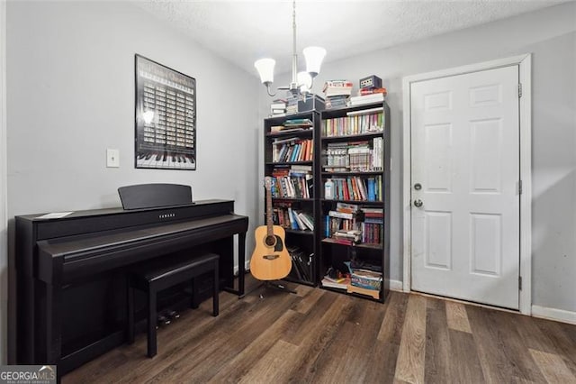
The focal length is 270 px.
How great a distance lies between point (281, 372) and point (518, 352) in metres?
1.50

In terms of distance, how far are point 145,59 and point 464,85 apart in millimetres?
2684

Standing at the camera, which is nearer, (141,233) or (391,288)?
(141,233)

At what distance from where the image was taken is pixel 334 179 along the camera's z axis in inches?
106

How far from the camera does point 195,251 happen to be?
238 centimetres

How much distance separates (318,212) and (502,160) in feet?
5.36

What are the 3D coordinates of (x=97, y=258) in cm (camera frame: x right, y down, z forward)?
(-98, 34, 137)

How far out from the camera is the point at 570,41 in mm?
1993

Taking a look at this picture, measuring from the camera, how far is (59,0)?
5.30 feet

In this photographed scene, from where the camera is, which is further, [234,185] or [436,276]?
[234,185]

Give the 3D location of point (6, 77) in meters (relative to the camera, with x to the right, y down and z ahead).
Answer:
(-1.50, -0.61, 1.42)

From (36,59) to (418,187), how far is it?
2949mm

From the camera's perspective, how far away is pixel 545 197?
2076 millimetres

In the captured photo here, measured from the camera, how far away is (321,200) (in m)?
2.73

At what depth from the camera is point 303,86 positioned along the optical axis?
1.75m

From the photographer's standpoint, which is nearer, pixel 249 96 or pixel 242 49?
pixel 242 49

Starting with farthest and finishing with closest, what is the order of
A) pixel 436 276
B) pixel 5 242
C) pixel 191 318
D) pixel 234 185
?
pixel 234 185 > pixel 436 276 > pixel 191 318 > pixel 5 242

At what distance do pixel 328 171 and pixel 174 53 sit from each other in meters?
1.76

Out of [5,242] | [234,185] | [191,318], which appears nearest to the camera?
[5,242]

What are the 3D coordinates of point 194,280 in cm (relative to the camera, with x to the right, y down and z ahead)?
(-78, 75, 223)

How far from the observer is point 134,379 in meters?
1.43

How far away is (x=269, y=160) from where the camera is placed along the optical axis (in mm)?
2982

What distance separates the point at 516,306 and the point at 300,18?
9.65 ft
